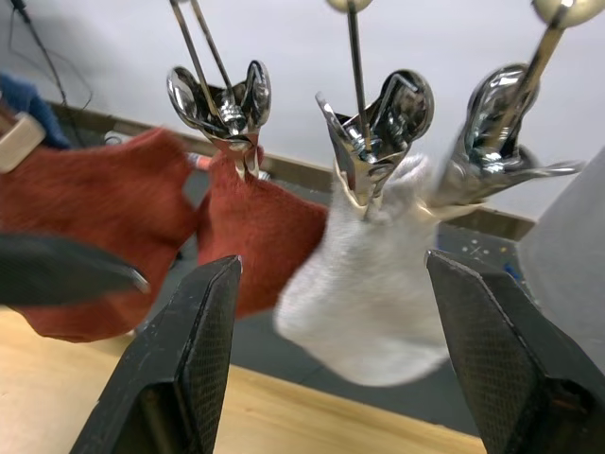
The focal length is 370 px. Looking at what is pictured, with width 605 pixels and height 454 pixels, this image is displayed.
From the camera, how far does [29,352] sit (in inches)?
13.12

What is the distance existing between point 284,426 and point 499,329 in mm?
287

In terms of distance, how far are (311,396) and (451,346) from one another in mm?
263

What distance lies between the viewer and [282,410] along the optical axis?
1.035 feet

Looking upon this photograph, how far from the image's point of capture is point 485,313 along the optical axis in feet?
0.240

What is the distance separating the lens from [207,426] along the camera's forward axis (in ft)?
0.232

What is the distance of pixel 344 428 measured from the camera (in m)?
0.310

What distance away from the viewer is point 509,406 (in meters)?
0.065

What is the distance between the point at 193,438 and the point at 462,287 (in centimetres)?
6.3

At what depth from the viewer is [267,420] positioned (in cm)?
31.1

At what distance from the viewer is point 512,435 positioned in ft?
0.212

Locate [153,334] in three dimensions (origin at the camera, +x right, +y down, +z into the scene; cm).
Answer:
(-2.7, 2.0, 6.8)

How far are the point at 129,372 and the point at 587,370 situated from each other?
75mm

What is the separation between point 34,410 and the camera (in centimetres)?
30.6

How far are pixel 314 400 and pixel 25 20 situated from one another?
0.983 meters

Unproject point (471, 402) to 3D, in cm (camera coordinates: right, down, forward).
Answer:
(3.6, 3.8, 7.9)

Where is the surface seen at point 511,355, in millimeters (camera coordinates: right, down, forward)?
(37, 23, 65)
